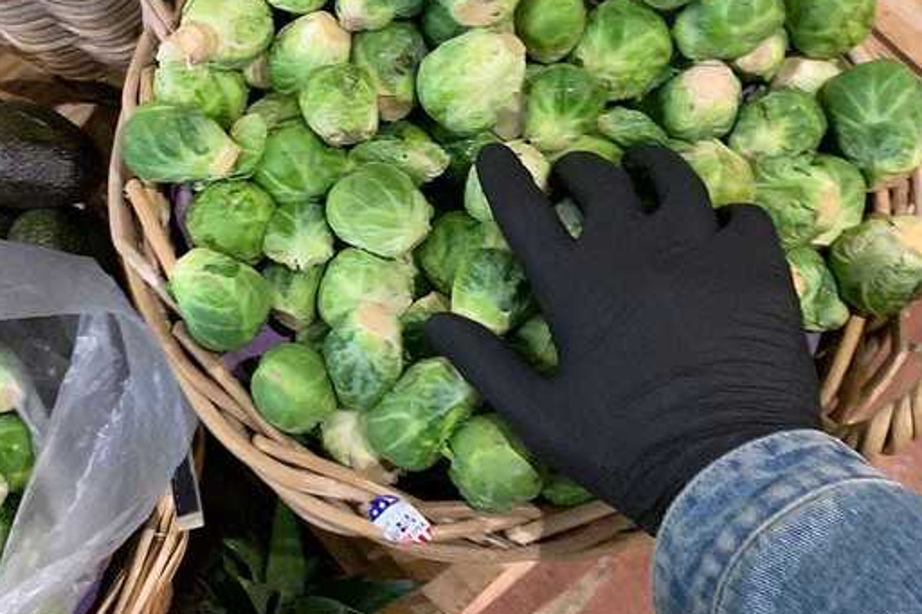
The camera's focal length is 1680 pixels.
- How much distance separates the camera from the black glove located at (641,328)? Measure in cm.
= 74.4
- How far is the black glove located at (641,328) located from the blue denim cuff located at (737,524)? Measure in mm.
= 96
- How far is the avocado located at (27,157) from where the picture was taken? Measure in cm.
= 94.6
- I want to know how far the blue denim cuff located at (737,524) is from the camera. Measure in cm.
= 69.7
